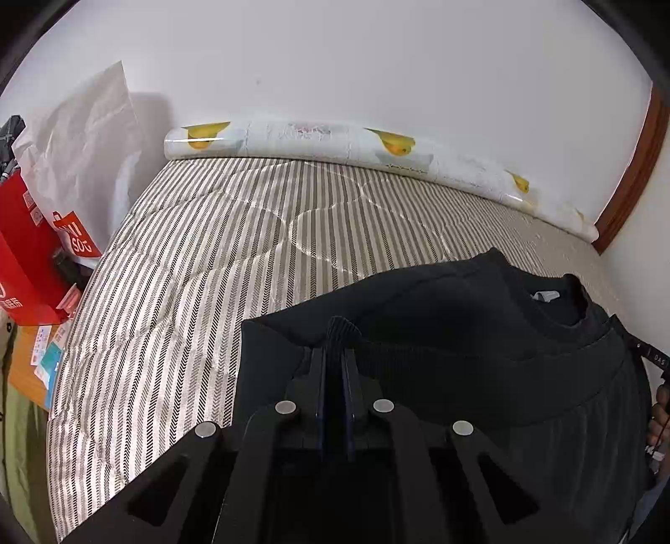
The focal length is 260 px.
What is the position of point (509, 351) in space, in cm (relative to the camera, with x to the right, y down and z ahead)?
(12.6, 4.5, 14.8)

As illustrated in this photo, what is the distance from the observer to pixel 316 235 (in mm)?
213

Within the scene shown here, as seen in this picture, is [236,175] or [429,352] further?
[236,175]

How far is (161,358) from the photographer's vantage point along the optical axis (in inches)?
5.12

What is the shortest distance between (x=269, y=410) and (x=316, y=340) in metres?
0.068

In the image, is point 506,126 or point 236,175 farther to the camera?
point 506,126

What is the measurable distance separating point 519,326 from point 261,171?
0.956 ft

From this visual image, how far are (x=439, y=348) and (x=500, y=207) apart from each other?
1.024 feet

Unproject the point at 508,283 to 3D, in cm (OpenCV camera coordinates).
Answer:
(14.7, -0.4, 18.0)

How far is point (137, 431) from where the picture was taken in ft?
0.327

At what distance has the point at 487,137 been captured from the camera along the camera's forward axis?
11.91 inches

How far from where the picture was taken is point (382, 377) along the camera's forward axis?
0.128 metres

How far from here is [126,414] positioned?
10.3cm

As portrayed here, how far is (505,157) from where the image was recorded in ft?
1.065

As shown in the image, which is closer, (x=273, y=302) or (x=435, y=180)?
(x=273, y=302)

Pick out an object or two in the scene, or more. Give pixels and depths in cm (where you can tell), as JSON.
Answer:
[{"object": "white label", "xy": [544, 295], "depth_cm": 19.1}, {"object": "red shopping bag", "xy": [29, 250]}, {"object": "striped mattress", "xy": [251, 234], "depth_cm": 20.3}, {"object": "rolled printed sheet", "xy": [335, 142], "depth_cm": 27.5}, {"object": "black sweatshirt", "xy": [460, 317], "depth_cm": 15.4}, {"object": "white plastic bag", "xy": [84, 146]}]

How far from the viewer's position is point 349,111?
0.938ft

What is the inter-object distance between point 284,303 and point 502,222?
0.317 metres
